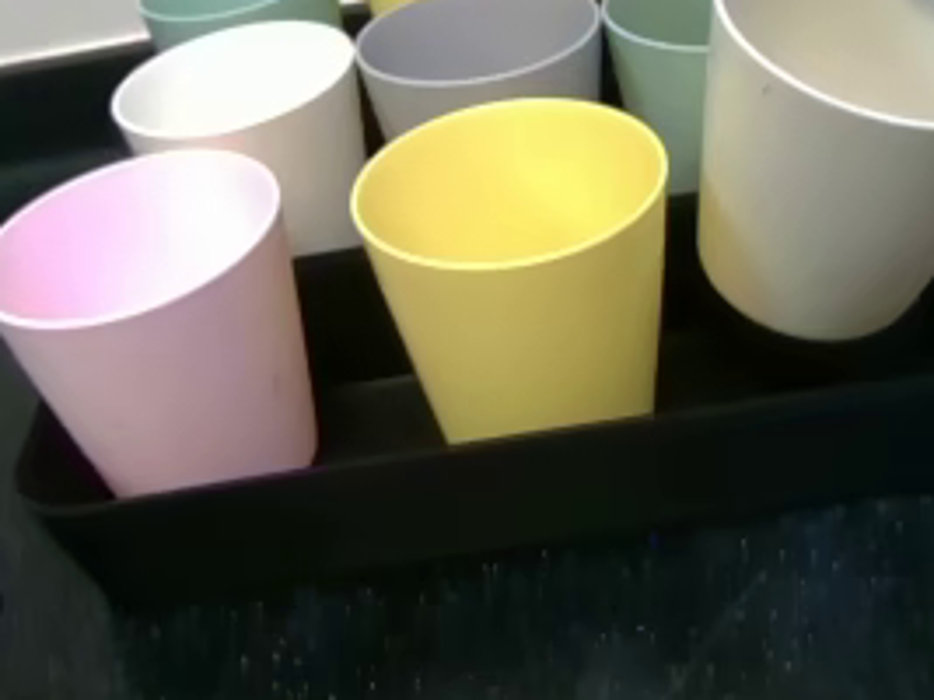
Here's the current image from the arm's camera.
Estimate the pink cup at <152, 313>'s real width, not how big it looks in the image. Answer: roughly 7.0 cm
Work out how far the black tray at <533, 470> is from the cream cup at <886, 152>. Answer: roughly 11.0 cm
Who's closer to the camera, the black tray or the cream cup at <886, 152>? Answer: the cream cup
